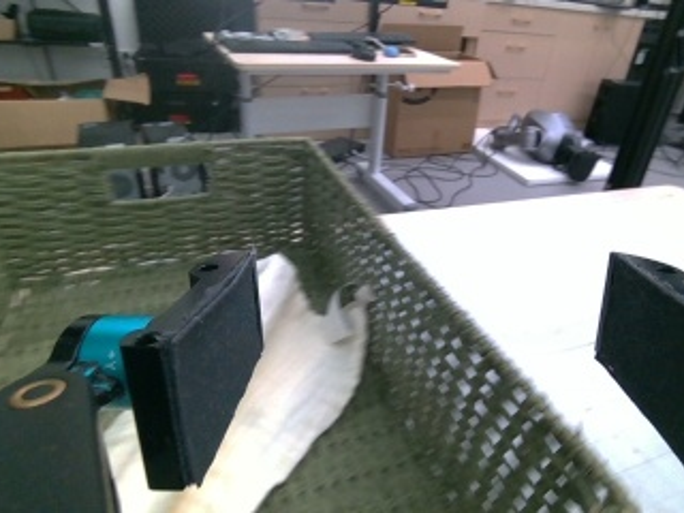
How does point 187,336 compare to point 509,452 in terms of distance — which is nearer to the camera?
point 187,336

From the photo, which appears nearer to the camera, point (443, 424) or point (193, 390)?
point (193, 390)

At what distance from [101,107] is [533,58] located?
2.509 m

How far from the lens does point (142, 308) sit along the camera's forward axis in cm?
39.7

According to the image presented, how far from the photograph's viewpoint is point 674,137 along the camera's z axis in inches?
121.66

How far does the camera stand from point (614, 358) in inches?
3.64

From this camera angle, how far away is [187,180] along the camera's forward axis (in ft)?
5.518

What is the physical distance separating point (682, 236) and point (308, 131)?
229.4 centimetres

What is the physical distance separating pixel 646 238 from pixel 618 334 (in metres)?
0.574

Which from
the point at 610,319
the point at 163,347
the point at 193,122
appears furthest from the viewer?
the point at 193,122

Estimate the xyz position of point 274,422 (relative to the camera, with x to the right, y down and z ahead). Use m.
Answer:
(-0.041, 0.104, 0.295)

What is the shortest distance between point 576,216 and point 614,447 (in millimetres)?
378

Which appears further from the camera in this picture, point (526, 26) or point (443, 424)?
point (526, 26)

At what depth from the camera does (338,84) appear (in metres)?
2.324

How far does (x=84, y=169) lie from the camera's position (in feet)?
1.280

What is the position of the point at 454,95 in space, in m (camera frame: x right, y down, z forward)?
(0.621, -0.888, 2.503)

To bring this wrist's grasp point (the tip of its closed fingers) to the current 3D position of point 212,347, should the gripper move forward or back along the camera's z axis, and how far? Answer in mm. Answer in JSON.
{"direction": "back", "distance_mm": 31}

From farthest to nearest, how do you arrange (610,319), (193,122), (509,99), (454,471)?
(509,99) > (193,122) > (454,471) > (610,319)

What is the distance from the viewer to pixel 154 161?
40.4 centimetres

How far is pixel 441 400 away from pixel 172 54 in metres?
2.753

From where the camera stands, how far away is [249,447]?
11.06 inches

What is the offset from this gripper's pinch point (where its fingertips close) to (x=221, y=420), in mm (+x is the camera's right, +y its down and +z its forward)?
(-41, 21, -28)

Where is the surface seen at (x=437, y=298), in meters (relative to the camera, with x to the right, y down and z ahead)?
(0.050, 0.022, 0.241)

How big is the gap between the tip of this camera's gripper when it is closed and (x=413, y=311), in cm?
15.6

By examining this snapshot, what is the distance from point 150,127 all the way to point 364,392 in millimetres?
1743

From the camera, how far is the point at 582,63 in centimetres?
300.3

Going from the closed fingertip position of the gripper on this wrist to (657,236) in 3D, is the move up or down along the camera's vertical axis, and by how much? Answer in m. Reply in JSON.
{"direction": "up", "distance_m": 0.034}
